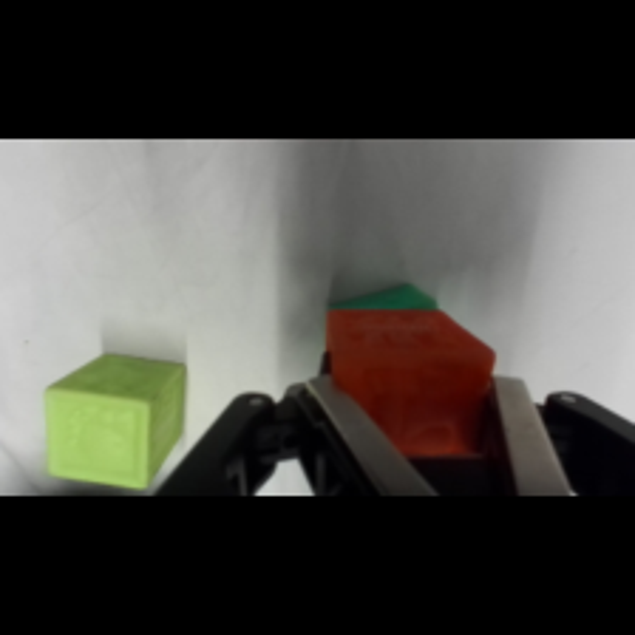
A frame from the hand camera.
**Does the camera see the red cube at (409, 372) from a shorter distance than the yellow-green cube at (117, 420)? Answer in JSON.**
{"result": true}

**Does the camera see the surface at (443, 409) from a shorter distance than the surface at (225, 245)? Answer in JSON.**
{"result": true}

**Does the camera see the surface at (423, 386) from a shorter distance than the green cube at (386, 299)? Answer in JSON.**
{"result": true}

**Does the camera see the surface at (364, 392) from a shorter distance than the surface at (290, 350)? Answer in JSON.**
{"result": true}

